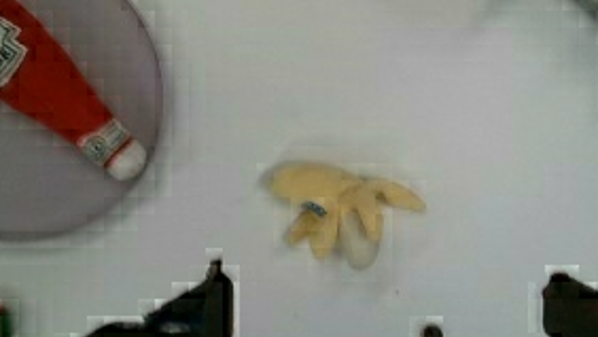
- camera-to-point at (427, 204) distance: 564 mm
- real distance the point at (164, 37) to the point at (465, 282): 329 mm
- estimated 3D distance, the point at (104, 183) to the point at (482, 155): 321 mm
